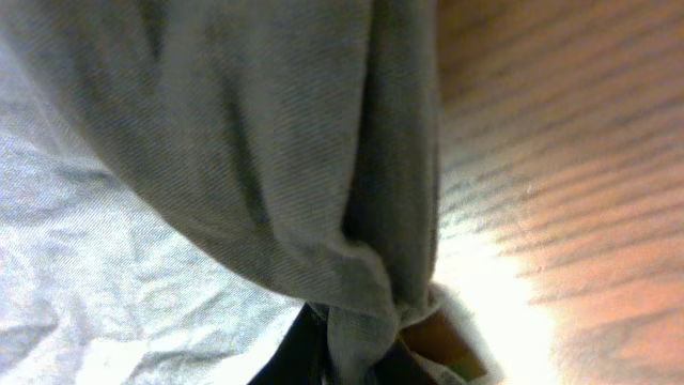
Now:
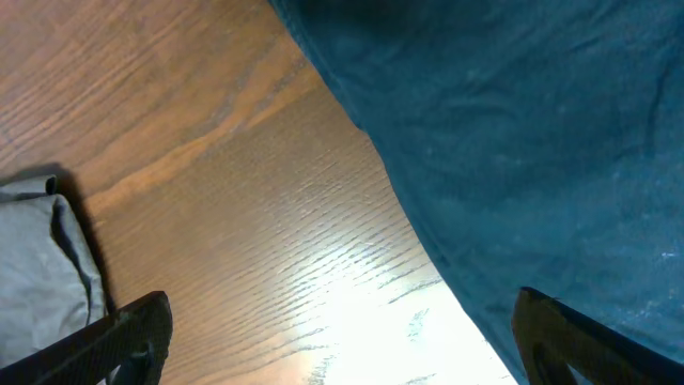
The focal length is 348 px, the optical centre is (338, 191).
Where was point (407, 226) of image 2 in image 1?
out of view
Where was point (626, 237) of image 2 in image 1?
out of view
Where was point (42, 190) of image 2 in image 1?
out of view
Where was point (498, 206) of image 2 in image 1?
out of view
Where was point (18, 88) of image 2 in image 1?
out of view
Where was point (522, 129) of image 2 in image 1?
out of view
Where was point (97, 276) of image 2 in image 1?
out of view
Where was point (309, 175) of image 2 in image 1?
out of view
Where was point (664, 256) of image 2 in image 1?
out of view
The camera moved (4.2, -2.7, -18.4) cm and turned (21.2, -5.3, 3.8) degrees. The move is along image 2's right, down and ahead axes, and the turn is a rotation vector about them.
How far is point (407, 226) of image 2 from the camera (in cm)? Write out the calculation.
Match in image 1: out of view, so can't triangulate
Estimated depth: about 24.8 cm
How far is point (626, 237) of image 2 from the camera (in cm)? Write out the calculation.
Match in image 1: out of view, so can't triangulate
Estimated depth: about 22.9 cm
